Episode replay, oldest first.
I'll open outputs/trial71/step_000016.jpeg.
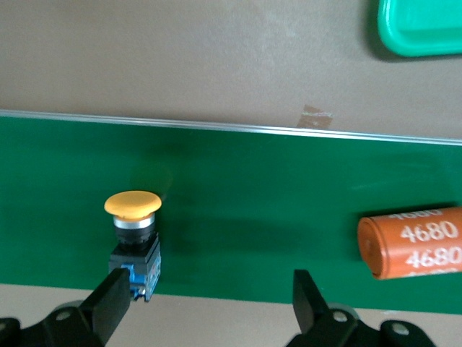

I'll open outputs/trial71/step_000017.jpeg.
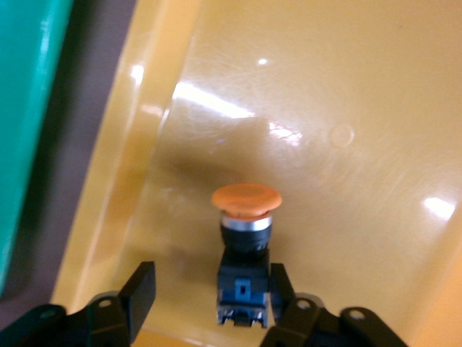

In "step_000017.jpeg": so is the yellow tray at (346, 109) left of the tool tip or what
no

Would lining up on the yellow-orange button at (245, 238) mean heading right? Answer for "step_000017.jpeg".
yes

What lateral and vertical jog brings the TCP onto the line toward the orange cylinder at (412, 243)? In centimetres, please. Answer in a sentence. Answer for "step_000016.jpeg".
I'd say 13.5 cm right and 0.9 cm up.

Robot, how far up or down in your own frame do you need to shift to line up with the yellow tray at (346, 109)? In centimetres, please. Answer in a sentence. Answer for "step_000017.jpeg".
The yellow tray at (346, 109) is 9.8 cm up.

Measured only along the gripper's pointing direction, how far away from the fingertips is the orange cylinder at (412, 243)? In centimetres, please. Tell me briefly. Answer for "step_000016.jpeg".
2.8 cm forward.

